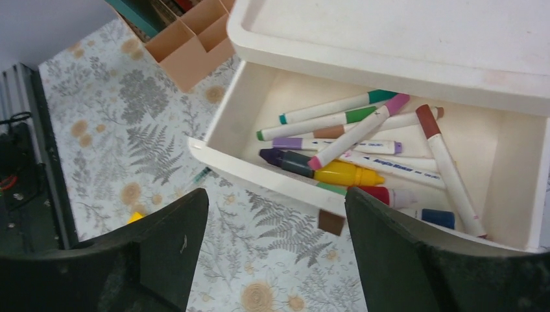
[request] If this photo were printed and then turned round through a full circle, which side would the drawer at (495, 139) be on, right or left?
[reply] Right
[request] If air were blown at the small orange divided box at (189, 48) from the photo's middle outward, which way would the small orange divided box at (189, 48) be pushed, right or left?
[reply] Left
